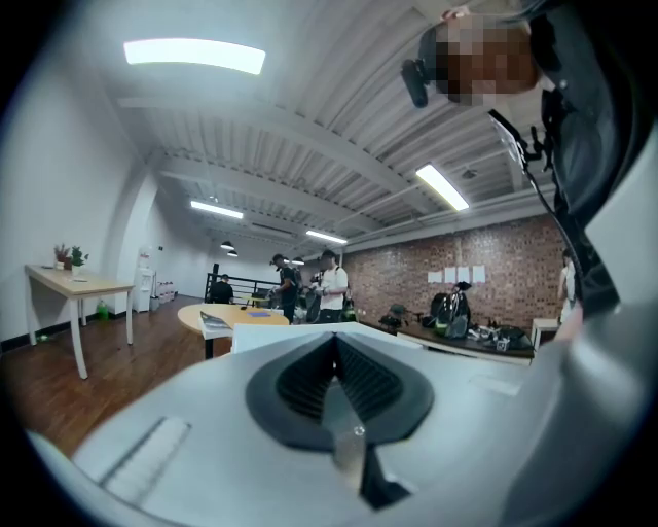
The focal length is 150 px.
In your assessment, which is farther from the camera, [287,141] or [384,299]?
[384,299]

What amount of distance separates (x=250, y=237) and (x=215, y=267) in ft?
4.657

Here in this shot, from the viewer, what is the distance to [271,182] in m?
2.580

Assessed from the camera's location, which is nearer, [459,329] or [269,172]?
[459,329]

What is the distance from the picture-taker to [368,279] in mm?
4157

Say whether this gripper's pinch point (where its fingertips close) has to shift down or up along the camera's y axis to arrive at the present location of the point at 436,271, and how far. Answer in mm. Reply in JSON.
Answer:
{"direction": "down", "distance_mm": 231}

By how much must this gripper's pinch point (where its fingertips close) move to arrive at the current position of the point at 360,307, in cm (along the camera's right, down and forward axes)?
(89.2, 137.4, 406.9)

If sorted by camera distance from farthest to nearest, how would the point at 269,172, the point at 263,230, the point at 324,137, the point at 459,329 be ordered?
the point at 263,230 > the point at 269,172 > the point at 324,137 > the point at 459,329

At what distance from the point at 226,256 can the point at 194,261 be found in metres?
1.017

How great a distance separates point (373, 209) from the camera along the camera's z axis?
326.5cm

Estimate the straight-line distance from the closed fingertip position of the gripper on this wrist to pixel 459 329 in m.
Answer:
1.404

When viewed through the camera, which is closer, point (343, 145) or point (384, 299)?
point (343, 145)

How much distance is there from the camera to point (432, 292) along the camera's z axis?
2.614 m

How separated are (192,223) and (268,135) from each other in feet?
12.999

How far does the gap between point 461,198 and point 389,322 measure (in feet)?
8.281

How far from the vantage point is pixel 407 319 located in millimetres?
2910

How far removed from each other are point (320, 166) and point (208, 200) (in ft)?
9.973

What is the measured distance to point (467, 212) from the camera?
201.2 cm

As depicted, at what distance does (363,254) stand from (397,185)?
2.669 m

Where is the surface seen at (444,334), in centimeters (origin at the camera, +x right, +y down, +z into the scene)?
(94.1, 62.8, 100.1)

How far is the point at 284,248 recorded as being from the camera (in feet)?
16.686

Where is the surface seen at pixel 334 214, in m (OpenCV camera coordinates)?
(0.132, -0.885, 3.181)

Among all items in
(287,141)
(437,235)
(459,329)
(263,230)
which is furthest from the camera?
(263,230)

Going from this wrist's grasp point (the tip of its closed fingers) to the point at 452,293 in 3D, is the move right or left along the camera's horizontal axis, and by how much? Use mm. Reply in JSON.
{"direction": "right", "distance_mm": 1086}

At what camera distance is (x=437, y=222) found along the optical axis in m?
2.576

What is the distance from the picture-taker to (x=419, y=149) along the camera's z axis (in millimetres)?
1561

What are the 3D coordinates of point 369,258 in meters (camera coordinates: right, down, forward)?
(1.164, 0.063, 4.270)
